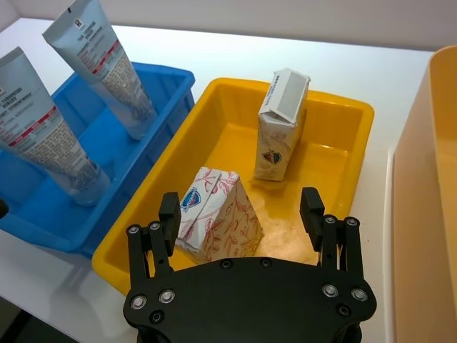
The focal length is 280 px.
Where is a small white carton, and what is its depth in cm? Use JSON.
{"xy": [283, 111], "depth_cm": 23.5}
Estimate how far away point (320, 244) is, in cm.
15.2
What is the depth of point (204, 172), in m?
0.214
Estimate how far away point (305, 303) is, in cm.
10.3
